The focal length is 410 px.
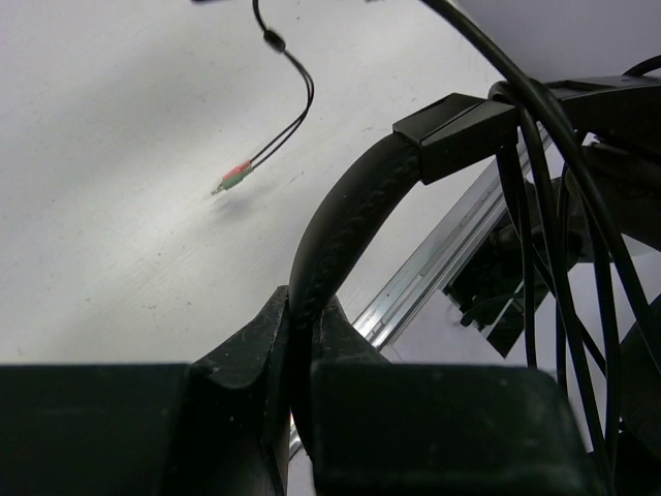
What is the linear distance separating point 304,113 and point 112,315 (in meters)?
0.296

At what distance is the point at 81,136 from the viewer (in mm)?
394

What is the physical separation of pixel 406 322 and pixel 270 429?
0.397 m

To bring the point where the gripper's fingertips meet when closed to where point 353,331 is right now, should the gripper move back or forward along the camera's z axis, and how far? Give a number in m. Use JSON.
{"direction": "back", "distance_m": 0.048}

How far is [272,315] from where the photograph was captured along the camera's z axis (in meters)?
0.112

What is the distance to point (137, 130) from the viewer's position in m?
0.411

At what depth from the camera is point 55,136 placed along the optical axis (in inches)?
15.27

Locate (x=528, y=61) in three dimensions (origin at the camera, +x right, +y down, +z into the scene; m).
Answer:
(0.312, -0.289, 0.610)

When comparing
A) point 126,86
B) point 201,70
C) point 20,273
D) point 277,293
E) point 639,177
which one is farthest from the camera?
point 201,70

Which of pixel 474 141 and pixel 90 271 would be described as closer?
pixel 474 141

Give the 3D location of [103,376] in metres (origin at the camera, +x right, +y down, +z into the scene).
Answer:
(-0.019, 0.011, 0.034)

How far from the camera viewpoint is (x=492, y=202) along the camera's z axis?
1.693 feet

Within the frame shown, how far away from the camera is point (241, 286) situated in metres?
0.411

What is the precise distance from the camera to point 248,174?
436 mm

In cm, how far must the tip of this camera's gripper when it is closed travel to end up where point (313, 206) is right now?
30.9

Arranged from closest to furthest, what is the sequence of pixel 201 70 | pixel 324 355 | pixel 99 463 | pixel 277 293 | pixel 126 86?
pixel 99 463 → pixel 324 355 → pixel 277 293 → pixel 126 86 → pixel 201 70

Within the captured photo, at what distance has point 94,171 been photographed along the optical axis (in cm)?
39.2

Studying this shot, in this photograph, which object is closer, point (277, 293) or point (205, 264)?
point (277, 293)

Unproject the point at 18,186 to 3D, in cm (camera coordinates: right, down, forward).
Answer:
(-28.2, -6.0, 37.1)

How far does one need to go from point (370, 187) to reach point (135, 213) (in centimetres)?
35.7

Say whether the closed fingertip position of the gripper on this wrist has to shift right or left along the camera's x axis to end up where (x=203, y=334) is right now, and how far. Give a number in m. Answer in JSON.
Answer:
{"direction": "left", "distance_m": 0.110}

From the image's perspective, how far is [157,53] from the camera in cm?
43.3

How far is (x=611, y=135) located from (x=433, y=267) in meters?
0.379

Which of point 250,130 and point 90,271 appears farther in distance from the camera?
point 250,130

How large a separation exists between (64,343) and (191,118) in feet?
0.827

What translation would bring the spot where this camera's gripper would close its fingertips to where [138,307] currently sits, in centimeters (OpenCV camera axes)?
(-16.8, 3.6, 23.1)

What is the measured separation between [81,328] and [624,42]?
71.8 cm
